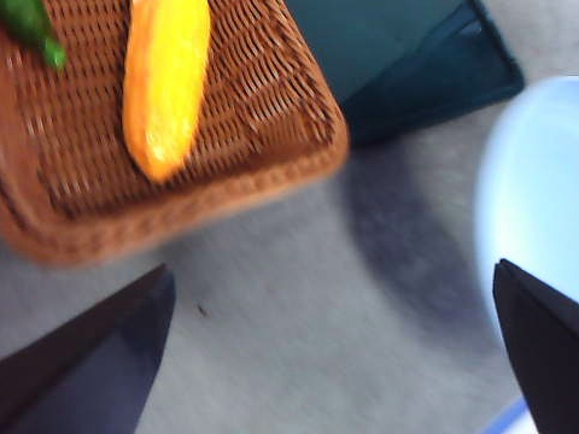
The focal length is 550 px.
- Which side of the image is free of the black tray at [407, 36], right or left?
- left
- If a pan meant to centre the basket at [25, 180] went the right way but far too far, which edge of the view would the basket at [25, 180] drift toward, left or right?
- right
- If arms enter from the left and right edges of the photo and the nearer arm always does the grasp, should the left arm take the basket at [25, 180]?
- yes
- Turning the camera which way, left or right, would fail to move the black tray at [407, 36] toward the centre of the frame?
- left
